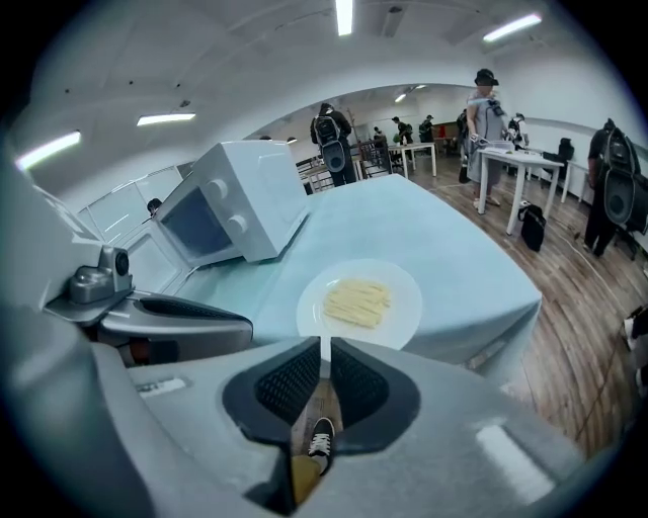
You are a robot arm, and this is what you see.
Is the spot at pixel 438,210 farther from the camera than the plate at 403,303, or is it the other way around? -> the spot at pixel 438,210
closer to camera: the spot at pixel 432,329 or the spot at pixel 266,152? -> the spot at pixel 432,329
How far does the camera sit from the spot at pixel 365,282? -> 19.0 cm
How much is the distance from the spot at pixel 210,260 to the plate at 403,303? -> 51.8 cm
